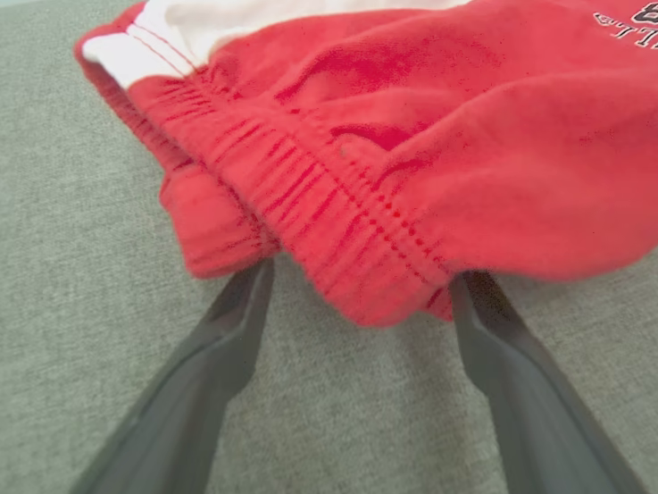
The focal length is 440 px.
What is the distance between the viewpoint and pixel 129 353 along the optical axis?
117 mm

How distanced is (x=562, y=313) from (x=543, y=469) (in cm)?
7.3

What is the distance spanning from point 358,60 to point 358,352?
0.08m

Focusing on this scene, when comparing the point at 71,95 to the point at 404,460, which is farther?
the point at 71,95

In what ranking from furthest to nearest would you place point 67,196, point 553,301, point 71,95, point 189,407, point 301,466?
point 71,95, point 67,196, point 553,301, point 301,466, point 189,407

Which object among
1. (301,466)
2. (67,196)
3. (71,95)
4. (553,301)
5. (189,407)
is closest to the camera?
(189,407)

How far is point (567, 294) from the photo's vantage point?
12.6 cm

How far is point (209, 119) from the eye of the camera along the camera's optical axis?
93 millimetres

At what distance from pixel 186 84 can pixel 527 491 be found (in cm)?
10.2

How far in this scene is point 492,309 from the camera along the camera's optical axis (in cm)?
8.3

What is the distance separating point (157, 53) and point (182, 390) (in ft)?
0.25

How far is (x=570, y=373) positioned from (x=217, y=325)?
0.09 metres

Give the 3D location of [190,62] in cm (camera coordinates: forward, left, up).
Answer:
(10.3, 3.3, 4.4)

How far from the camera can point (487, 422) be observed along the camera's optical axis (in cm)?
10.9

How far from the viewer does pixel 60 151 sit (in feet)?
0.52

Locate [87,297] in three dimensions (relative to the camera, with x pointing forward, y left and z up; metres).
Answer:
(0.125, 0.066, -0.014)

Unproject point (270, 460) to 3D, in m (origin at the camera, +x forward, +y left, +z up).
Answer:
(0.105, 0.013, -0.049)

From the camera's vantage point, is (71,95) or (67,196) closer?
(67,196)

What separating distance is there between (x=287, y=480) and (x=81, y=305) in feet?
0.24

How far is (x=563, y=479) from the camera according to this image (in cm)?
5.8

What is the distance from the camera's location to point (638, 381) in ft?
0.38

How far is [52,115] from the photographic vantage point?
0.17 meters
